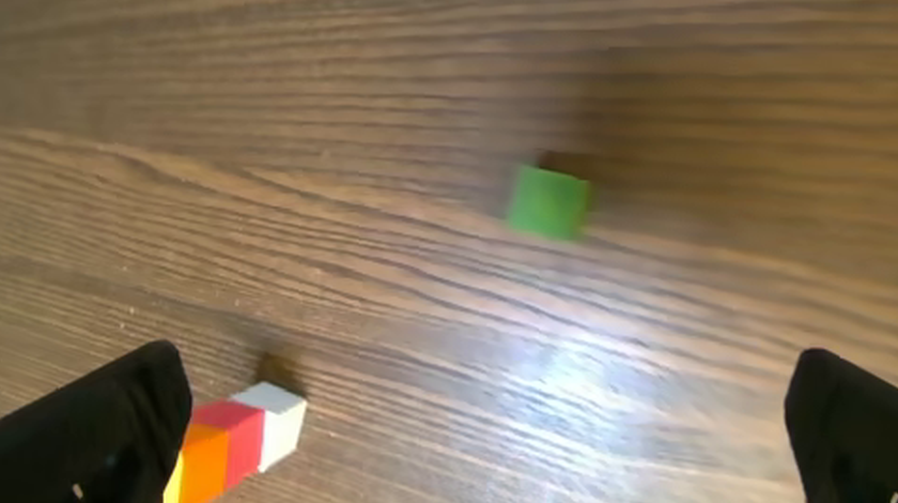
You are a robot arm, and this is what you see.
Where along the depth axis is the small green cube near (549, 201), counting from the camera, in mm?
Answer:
245
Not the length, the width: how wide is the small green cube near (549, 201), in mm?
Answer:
30
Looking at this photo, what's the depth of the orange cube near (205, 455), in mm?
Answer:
233
